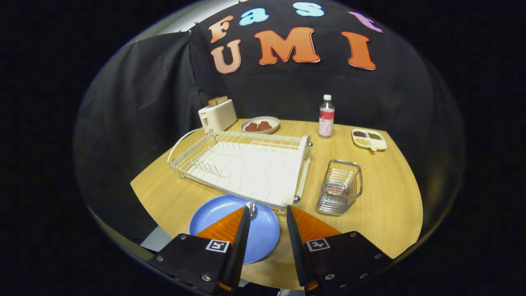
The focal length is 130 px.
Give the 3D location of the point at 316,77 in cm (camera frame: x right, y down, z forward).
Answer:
(24.2, -42.8, 53.0)

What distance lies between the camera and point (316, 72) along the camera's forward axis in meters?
0.510

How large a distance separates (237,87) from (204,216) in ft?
2.741

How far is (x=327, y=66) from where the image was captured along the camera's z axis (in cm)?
46.3

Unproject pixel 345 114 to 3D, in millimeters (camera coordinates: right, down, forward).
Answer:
(402, -232, 581)

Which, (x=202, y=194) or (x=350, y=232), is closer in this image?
(x=350, y=232)

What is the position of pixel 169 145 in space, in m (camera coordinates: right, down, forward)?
(-0.745, -0.071, 0.833)

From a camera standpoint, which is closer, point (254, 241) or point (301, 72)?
point (254, 241)

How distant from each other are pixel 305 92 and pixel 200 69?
81.4 centimetres

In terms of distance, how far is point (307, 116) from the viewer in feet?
2.281

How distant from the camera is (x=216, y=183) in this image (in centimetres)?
34.6

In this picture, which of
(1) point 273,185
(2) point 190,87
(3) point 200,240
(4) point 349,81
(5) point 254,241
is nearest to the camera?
(3) point 200,240

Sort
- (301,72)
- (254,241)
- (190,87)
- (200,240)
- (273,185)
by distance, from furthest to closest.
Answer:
(190,87) → (301,72) → (273,185) → (254,241) → (200,240)

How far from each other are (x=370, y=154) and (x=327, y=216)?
0.305 meters

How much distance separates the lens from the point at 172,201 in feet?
0.991

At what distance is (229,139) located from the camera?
573mm

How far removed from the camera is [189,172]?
404mm

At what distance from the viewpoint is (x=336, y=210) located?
0.207 m

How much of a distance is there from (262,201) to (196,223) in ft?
0.524

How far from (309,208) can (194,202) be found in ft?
0.939

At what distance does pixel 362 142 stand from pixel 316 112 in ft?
1.106

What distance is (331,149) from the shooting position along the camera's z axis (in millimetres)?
424

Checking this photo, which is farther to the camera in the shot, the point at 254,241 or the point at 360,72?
the point at 360,72
